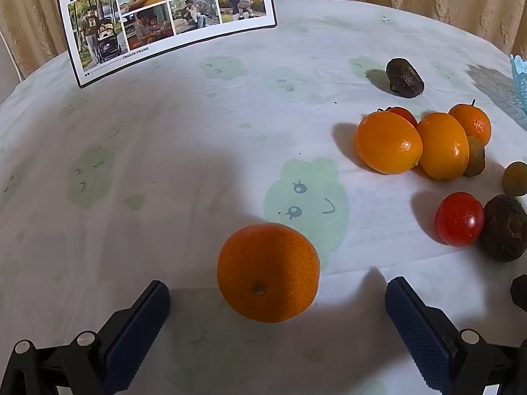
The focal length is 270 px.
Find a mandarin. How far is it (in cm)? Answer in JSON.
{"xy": [268, 272], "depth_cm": 8.6}
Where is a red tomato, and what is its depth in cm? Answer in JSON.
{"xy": [459, 218], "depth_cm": 11.2}
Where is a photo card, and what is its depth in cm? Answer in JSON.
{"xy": [170, 10], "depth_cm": 25.9}
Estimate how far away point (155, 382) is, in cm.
8.8
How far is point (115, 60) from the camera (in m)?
0.264
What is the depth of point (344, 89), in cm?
21.3
